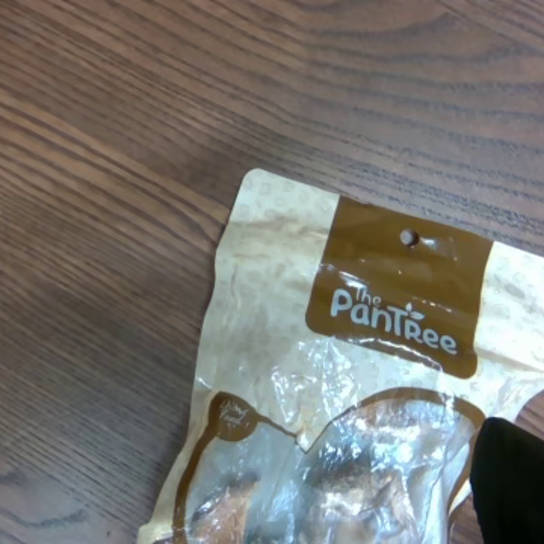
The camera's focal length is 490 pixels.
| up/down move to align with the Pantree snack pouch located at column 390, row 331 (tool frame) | 4 cm down |
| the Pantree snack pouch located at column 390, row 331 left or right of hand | right |
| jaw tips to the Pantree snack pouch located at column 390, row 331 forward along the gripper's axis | 10 cm |
